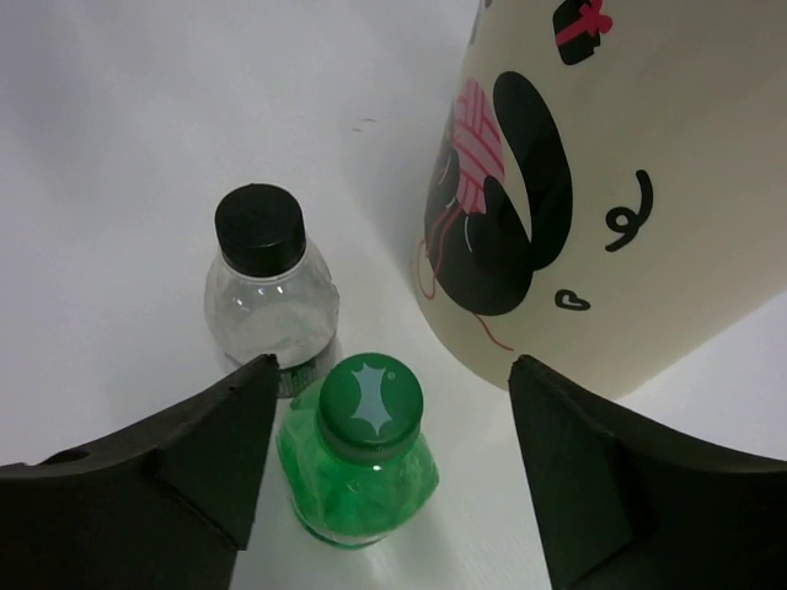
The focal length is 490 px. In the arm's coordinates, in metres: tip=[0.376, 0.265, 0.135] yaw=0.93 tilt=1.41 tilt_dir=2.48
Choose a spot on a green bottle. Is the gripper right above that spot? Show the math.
Green bottle: at (363, 460)
Spot straight below the gripper: (393, 371)
Gap right in the picture: about -0.008 m
Gap up in the picture: about -0.026 m
Picture right, in the arm's axes = (cos(yaw), sin(yaw)) = (cos(0.93), sin(0.93)) = (0.598, 0.802)
Picture up, in the arm's axes = (-sin(yaw), cos(yaw)) = (-0.802, 0.598)
Move = gap right * picture right + gap up * picture up = -0.008 * (0.598, 0.802) + (-0.026) * (-0.802, 0.598) = (0.016, -0.022) m
Target = tip + move = (0.376, 0.265) + (0.016, -0.022) = (0.392, 0.243) m
Length of the move = sqrt(0.016^2 + (-0.022)^2) = 0.027 m
Lined up (within 0.02 m)? 0.027 >= 0.02, so no
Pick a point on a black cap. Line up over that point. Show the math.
Black cap: at (260, 231)
Spot straight below the gripper: (393, 371)
Gap right in the picture: about -0.045 m
Gap up in the picture: about 0.045 m
Picture right, in the arm's axes = (cos(yaw), sin(yaw)) = (cos(0.93), sin(0.93)) = (0.598, 0.802)
Picture up, in the arm's axes = (-sin(yaw), cos(yaw)) = (-0.802, 0.598)
Move = gap right * picture right + gap up * picture up = -0.045 * (0.598, 0.802) + 0.045 * (-0.802, 0.598) = (-0.063, -0.009) m
Target = tip + move = (0.376, 0.265) + (-0.063, -0.009) = (0.313, 0.256) m
Length of the move = sqrt((-0.063)^2 + (-0.009)^2) = 0.064 m
Lined up already (within 0.02 m)? 0.064 >= 0.02, so no
